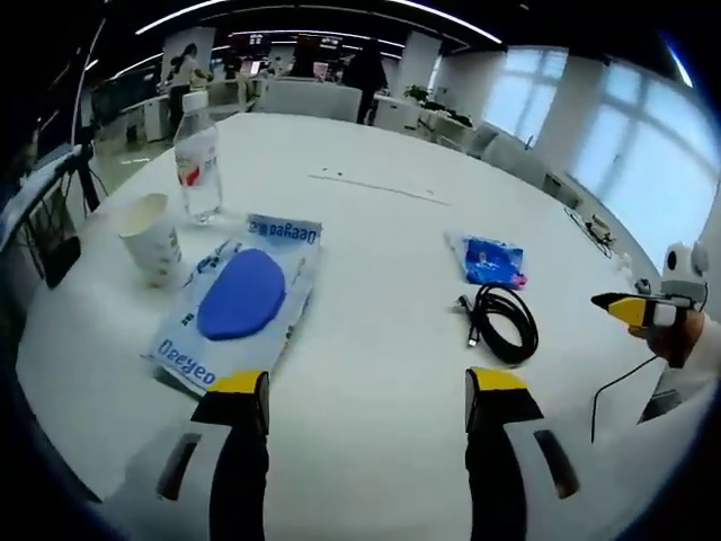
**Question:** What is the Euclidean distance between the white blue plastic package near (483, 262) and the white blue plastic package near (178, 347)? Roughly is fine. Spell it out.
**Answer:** three hundred ninety-nine millimetres

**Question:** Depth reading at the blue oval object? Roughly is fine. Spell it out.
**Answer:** two hundred seven millimetres

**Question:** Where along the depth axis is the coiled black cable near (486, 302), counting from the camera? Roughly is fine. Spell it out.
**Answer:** two hundred seventy-one millimetres

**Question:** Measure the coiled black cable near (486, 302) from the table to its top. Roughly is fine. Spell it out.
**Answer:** nineteen millimetres

